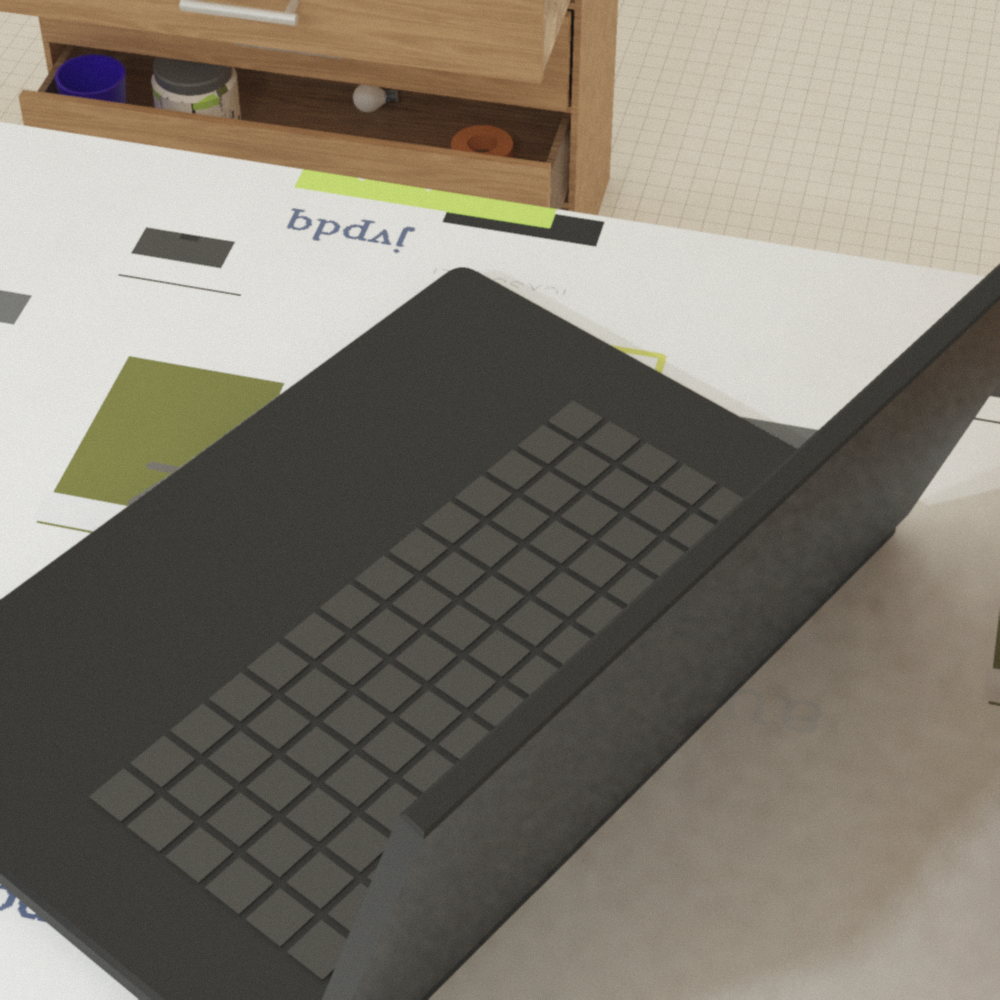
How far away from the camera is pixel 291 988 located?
68.8 centimetres

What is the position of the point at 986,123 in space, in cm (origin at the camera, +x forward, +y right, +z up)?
(257.4, 58.2, 45.0)

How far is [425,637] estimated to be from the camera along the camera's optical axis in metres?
0.790

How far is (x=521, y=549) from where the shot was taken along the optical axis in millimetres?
822

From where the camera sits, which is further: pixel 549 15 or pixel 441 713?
pixel 549 15

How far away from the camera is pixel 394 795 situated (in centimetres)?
74.0

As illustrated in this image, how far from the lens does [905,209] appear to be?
245.8 centimetres

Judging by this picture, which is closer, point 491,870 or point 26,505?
point 491,870

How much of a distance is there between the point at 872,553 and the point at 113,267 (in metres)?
0.362

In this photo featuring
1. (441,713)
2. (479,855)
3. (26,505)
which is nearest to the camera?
(479,855)

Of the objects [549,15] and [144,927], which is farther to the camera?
[549,15]

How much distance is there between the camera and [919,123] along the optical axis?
2574mm

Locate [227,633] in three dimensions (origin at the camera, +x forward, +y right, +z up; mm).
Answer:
(792, -100, -49)

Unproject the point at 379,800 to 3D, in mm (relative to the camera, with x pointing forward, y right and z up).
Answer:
(738, -41, -103)

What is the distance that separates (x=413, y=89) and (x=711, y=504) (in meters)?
1.420

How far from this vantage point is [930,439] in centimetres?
72.5

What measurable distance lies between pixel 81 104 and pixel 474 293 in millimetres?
1363

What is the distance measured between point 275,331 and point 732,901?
339 mm

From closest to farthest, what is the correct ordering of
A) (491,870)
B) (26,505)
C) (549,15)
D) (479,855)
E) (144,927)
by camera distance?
(479,855) < (491,870) < (144,927) < (26,505) < (549,15)

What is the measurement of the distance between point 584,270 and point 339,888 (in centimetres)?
34.8

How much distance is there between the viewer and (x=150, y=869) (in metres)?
0.719

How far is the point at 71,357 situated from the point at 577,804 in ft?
1.192

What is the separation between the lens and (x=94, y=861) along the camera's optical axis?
2.368 feet
